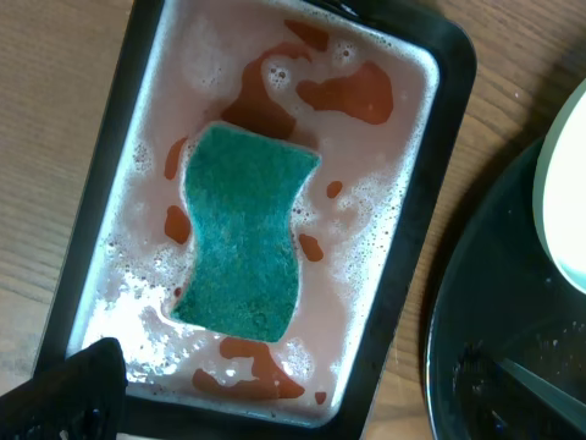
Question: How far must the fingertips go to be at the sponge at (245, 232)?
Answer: Around 137 millimeters, I'd say.

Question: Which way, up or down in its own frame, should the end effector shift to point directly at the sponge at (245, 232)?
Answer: Shift down.

